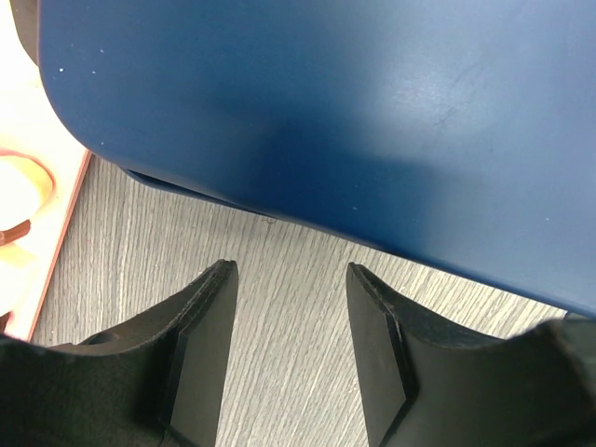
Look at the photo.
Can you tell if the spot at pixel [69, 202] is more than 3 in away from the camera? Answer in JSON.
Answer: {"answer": true}
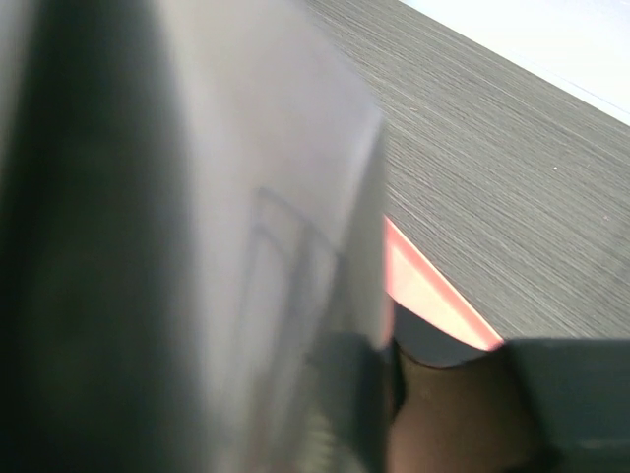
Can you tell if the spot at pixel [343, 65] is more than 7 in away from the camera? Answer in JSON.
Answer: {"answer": true}
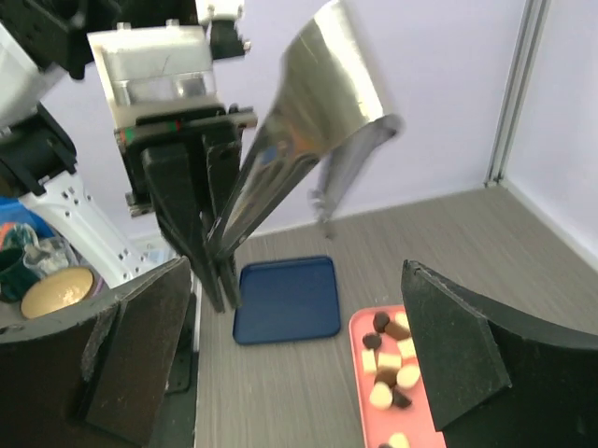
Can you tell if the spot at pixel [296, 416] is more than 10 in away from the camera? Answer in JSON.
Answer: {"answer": true}
